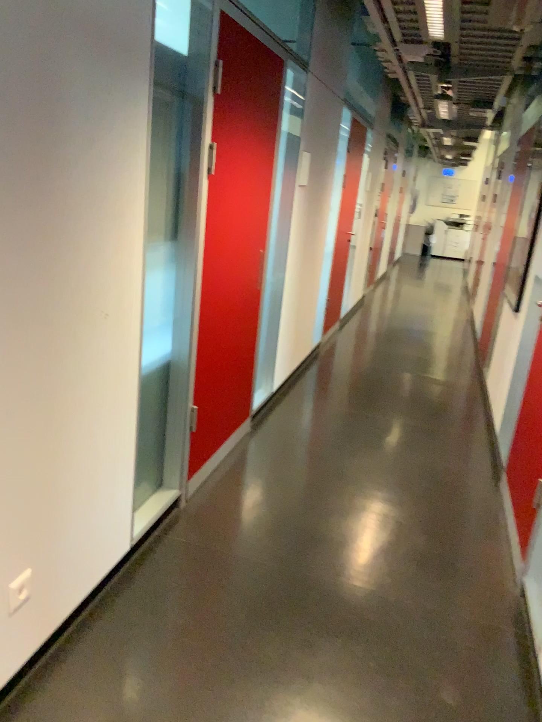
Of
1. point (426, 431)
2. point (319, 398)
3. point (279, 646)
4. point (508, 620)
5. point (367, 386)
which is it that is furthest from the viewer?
point (367, 386)

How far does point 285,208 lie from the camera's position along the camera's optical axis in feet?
12.3

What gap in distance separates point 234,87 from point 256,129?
36 centimetres

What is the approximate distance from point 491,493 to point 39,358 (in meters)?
2.56

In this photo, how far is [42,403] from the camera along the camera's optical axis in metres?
1.61

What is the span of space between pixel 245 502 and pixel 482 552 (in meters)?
1.11

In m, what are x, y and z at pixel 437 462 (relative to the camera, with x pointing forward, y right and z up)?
(3.57, 1.00, -0.65)

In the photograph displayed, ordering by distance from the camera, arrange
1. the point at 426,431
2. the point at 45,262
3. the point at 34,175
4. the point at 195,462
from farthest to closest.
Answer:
the point at 426,431
the point at 195,462
the point at 45,262
the point at 34,175

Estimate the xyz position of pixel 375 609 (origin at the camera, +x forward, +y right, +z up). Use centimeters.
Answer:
(226, 40, -97)

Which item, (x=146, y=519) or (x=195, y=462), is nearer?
(x=146, y=519)

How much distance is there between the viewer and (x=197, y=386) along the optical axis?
2.78 m

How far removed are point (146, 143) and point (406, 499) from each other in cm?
215

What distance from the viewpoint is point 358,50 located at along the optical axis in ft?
15.9

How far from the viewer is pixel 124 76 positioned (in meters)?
1.72

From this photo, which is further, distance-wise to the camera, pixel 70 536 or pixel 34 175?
pixel 70 536

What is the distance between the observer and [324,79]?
4.13m

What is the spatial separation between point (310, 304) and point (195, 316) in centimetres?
240

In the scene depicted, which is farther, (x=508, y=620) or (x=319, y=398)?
(x=319, y=398)

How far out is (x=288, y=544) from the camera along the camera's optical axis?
8.57 ft

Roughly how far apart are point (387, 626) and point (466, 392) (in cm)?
312

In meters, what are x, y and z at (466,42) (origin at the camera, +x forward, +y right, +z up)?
(3.18, 1.04, 1.65)

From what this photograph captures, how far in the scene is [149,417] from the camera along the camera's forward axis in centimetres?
254

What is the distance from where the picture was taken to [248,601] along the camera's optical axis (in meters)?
2.23
